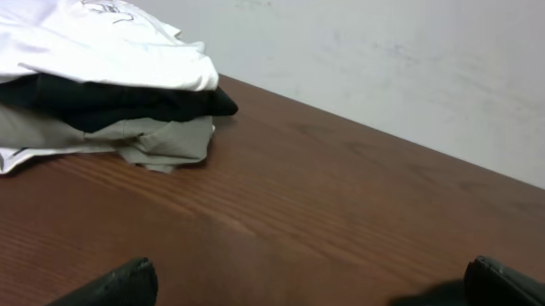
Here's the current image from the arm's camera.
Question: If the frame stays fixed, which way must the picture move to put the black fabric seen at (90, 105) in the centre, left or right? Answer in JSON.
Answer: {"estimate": "right"}

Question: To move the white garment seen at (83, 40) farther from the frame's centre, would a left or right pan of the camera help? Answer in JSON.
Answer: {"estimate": "right"}

